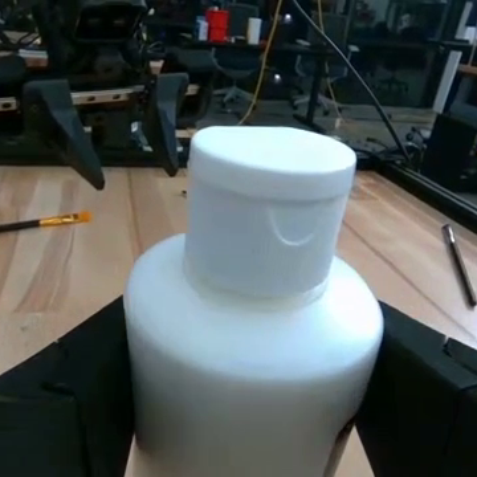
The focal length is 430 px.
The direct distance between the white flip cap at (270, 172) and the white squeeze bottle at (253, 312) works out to 0.024 metres.
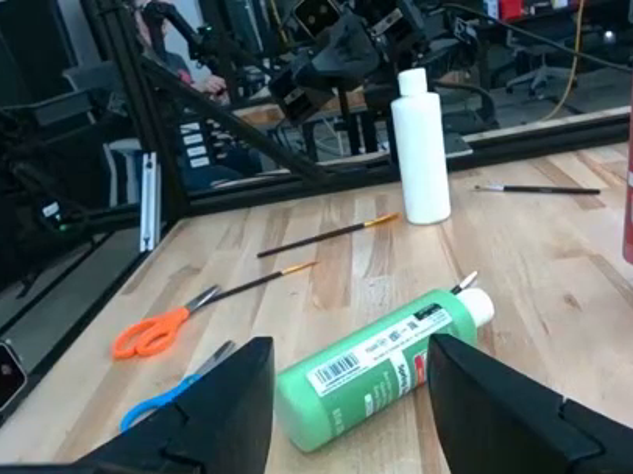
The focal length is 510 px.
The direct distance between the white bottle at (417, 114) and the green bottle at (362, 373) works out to 0.322 metres.
